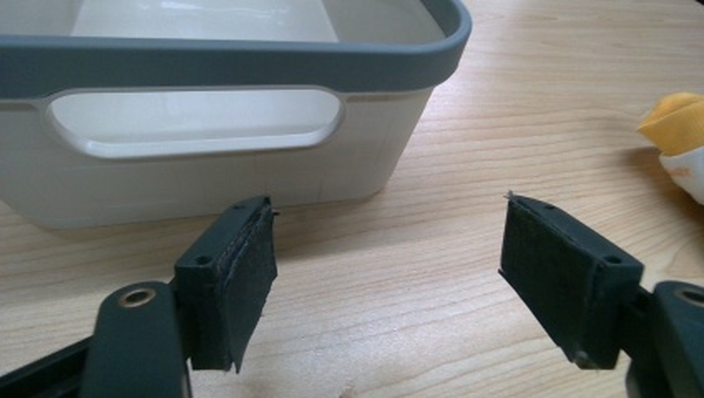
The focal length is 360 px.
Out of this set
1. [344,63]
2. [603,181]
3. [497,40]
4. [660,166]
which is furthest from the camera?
[497,40]

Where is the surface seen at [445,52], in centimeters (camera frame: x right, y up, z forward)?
(3.1, 4.8, 11.8)

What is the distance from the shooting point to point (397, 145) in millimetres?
159

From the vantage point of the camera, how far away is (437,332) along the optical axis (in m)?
0.153

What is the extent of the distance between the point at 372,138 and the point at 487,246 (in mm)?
87

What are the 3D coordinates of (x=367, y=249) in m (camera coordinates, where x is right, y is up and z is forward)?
(0.007, -0.024, 0.173)

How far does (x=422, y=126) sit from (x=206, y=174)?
0.476 ft

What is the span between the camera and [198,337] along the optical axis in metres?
0.070

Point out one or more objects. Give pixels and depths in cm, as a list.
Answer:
- bin [206, 106]: 21.5 cm
- cloth [676, 141]: 20.9 cm

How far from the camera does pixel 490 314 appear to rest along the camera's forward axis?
16.2cm

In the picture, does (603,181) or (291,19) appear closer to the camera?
(603,181)

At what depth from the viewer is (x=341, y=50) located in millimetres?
104

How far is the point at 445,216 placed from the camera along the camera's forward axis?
0.633 feet

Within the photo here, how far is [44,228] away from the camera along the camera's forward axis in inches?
5.98

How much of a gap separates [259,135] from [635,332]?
0.187 meters

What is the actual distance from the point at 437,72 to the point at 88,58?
0.330ft

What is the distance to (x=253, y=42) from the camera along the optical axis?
0.323 ft

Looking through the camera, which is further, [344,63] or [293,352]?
[293,352]
